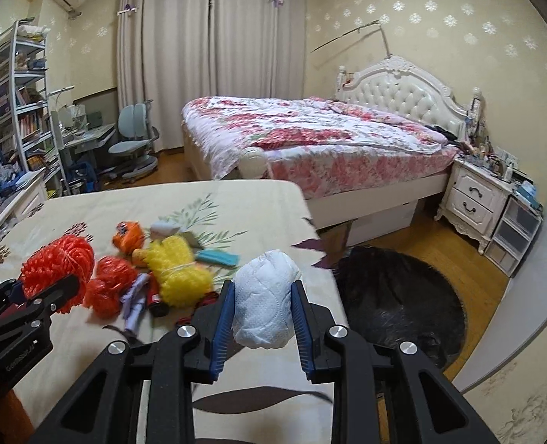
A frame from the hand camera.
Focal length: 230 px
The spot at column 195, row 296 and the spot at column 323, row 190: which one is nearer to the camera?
spot at column 195, row 296
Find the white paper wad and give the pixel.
column 264, row 298
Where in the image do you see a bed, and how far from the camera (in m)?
column 256, row 365, 0.186 meters
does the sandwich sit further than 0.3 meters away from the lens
Not found
